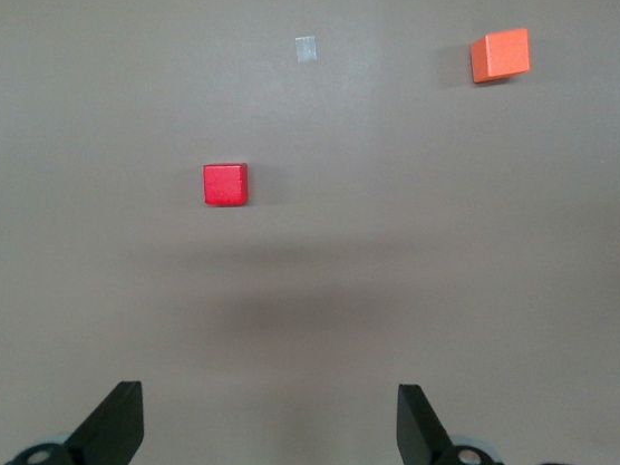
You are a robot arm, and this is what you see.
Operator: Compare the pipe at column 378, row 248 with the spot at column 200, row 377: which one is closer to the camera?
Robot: not visible
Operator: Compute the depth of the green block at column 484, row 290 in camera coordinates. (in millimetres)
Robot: green block not found
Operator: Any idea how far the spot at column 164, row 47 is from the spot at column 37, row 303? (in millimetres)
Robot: roughly 399 mm
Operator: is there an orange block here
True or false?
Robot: true
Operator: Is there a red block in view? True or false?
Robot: true
